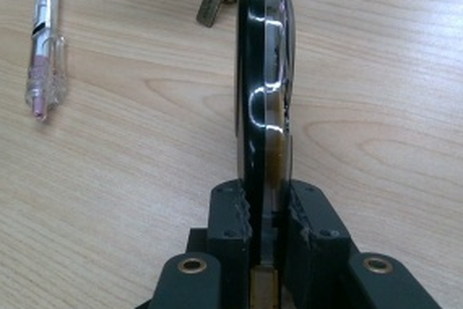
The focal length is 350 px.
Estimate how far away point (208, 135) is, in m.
0.141
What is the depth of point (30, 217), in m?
0.130
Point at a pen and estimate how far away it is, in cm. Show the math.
Pixel: (44, 59)
Edge pixels: (30, 58), (65, 58)
Size in the image = 65 - 30 = 35 px
Real size ~ 1.6 cm
Depth = focal length * real size / size in the image = 350 * 1.6 / 35 = 16.0 cm
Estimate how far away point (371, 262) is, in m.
0.071
